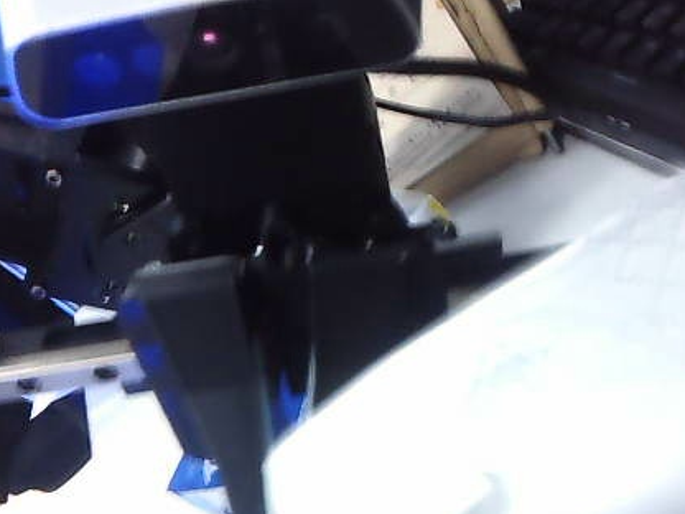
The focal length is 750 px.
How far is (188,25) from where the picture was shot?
122mm

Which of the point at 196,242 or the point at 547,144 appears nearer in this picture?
the point at 196,242

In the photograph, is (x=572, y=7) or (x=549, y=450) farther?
(x=572, y=7)

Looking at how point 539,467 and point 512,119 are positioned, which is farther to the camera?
point 512,119

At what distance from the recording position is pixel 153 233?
25.5 centimetres

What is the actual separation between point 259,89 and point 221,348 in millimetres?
55

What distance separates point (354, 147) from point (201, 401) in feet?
0.214

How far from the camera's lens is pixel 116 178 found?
9.81 inches

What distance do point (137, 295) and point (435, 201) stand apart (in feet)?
0.820

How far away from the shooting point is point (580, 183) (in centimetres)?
36.4

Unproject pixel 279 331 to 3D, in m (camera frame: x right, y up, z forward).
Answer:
(-0.014, -0.017, 0.168)

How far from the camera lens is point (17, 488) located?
3.979ft

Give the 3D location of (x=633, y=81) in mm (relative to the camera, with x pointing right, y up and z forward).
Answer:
(127, 76, 330)

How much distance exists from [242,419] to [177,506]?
280 mm

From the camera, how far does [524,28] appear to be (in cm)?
41.7

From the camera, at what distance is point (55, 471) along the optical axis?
1219 mm

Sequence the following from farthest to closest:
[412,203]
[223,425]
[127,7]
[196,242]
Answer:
[412,203] > [196,242] > [223,425] > [127,7]

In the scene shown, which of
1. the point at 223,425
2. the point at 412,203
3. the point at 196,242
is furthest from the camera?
the point at 412,203

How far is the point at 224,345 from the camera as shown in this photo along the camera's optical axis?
6.21 inches

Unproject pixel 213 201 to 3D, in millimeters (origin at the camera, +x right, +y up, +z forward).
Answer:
(-30, 13, 175)

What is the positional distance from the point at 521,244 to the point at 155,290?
0.782ft

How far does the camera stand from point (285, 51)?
12.8 centimetres

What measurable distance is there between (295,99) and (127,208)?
11.5 cm
